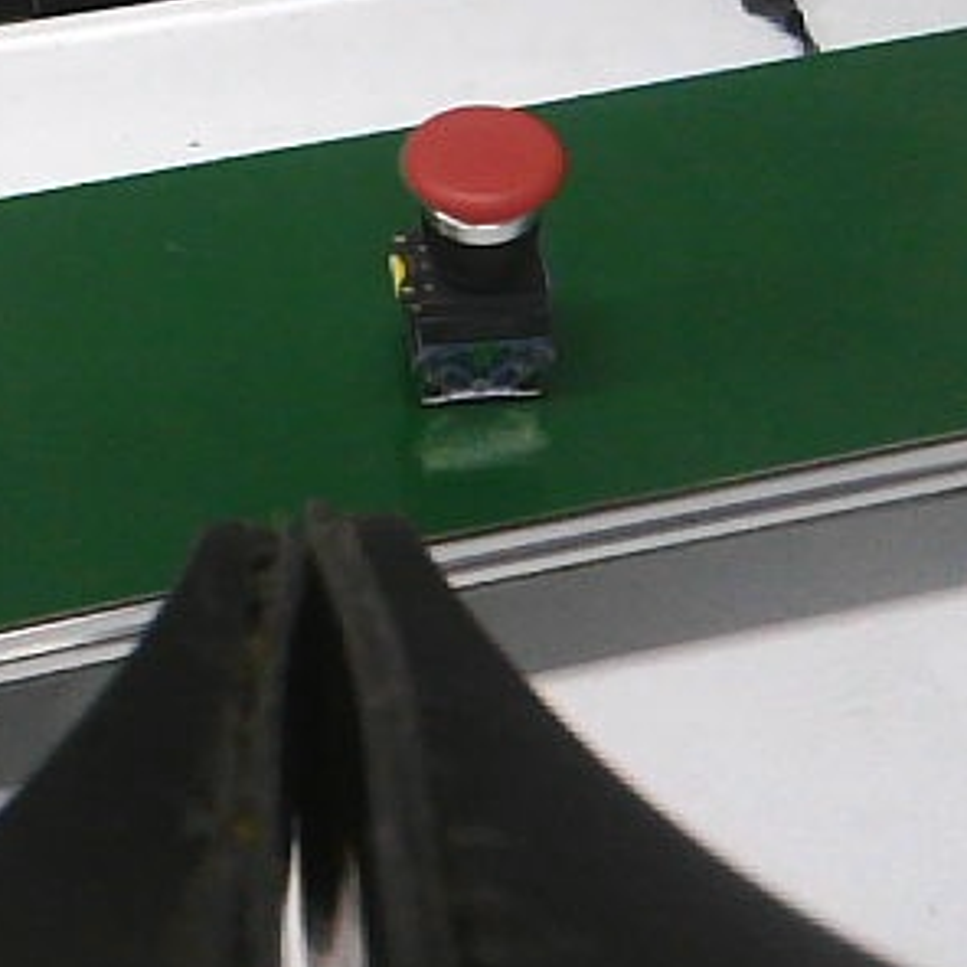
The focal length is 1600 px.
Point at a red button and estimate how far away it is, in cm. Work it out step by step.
Pixel: (481, 164)
Opposite edges: (403, 164), (563, 164)
Size in pixels = 563 - 403 = 160 px
Real size: about 3.7 cm
Distance from the camera = focal length * real size / size in pixels = 1600 * 3.7 / 160 = 37.0 cm
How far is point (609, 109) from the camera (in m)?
0.489
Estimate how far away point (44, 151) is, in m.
0.593
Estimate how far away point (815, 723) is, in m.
0.422
